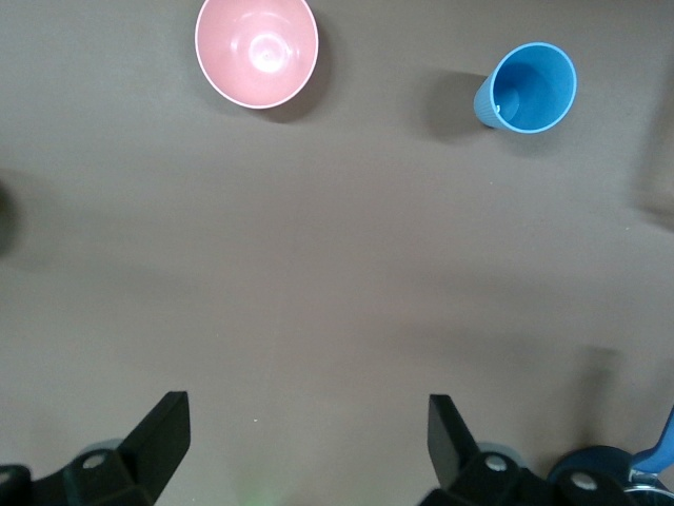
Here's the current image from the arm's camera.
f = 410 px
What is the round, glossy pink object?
It is a bowl.
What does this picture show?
A pink bowl and a blue cup sit on a plain grey surface, with black gripper fingers and part of a blue-handled object along the bottom edge.
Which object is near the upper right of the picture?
A blue cup
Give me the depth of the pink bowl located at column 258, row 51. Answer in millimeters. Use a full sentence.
Judging by eye, the pink bowl located at column 258, row 51 is 487 millimeters from the camera.
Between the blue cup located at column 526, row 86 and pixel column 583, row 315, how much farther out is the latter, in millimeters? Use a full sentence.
The range offset of pixel column 583, row 315 beyond the blue cup located at column 526, row 86 is 82 millimeters.
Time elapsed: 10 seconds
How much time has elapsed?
10 seconds
